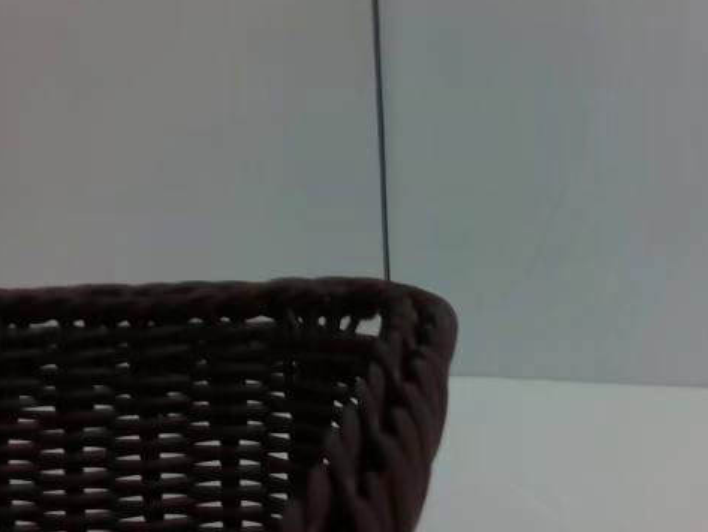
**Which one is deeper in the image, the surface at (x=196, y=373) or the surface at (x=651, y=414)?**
surface at (x=651, y=414)

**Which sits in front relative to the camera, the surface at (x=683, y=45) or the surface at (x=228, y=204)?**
surface at (x=683, y=45)

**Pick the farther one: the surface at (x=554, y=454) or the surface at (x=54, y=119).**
surface at (x=54, y=119)

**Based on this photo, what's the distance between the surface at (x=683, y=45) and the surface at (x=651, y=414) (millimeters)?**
252

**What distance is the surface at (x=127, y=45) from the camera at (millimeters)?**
654

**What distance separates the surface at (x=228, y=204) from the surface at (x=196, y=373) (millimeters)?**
305

